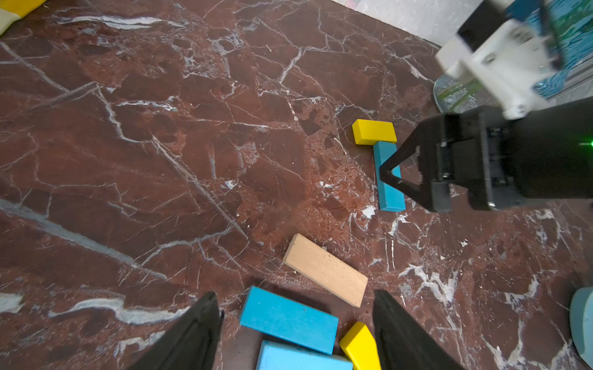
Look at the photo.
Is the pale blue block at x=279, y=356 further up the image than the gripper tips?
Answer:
no
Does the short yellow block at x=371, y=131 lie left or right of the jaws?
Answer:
right
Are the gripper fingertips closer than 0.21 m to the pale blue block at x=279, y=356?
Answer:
yes
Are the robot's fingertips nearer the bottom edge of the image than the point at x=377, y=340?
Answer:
no
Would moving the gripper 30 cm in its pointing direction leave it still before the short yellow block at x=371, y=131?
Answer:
no
